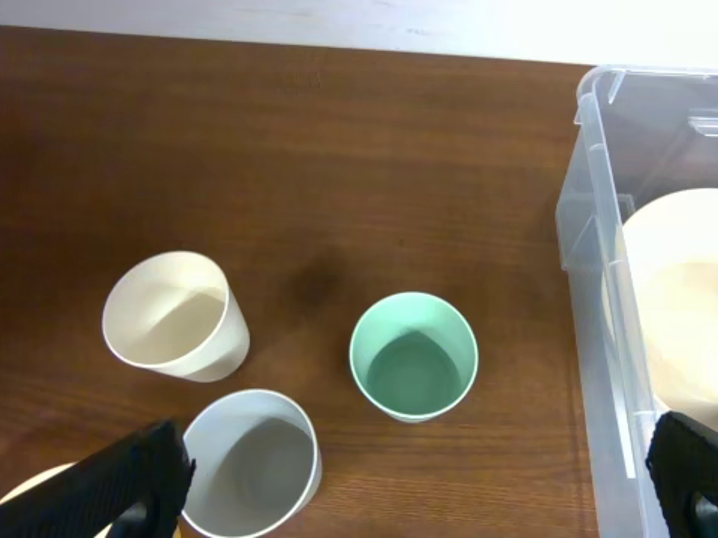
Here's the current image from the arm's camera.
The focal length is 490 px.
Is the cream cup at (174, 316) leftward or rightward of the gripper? That's left.
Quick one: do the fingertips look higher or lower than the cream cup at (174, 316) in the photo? In the photo, the fingertips appear lower than the cream cup at (174, 316).
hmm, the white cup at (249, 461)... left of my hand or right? Left, as far as I can tell.
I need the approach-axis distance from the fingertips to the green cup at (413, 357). 0.227 m along the approach axis.
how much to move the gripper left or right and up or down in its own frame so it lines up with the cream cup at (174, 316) The sideways and vertical offset from the gripper's axis to the cream cup at (174, 316) is 0.176 m to the left and 0.107 m down.
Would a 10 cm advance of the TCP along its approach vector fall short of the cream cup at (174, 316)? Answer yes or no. Yes
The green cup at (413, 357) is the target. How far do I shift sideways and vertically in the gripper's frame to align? Move 0.007 m to the left and 0.146 m down.
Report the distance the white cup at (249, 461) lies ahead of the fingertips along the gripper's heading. Close to 0.173 m.
